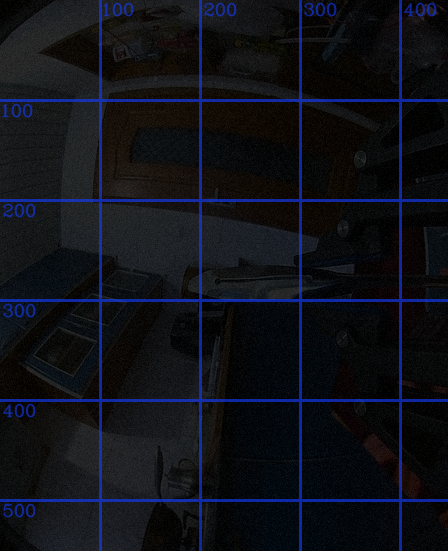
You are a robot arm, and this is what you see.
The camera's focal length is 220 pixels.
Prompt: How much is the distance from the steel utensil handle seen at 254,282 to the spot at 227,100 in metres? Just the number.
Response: 1.47

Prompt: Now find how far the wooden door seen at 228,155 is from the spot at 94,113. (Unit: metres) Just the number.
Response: 1.16

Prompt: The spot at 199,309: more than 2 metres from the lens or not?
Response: No

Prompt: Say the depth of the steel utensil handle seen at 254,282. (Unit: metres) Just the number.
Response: 0.13

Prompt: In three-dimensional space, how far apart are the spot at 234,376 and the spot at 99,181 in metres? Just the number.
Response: 1.53

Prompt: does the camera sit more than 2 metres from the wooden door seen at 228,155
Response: No

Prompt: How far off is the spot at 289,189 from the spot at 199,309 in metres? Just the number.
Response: 0.93

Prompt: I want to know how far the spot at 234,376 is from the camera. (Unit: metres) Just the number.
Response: 0.67

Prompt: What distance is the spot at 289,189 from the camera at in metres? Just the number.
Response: 1.26

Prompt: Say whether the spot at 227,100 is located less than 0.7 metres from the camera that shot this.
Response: No

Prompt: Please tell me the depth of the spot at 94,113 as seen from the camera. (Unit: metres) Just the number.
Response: 1.18

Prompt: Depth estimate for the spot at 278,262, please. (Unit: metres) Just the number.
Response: 1.53

